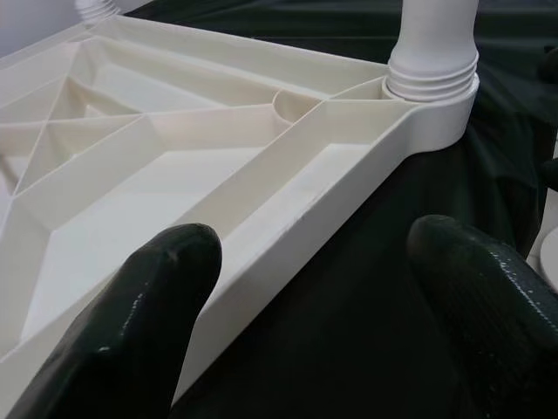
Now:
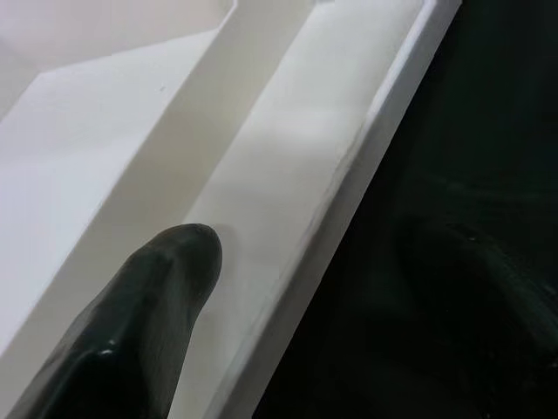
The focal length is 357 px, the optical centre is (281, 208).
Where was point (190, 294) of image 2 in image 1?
on the gripper
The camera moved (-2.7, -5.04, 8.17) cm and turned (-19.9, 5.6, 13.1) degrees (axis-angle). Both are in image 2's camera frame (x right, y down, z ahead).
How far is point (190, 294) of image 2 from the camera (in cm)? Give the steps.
Same point in image 1: it moves with the camera, so can't triangulate
Estimated depth ≈ 8.2 cm
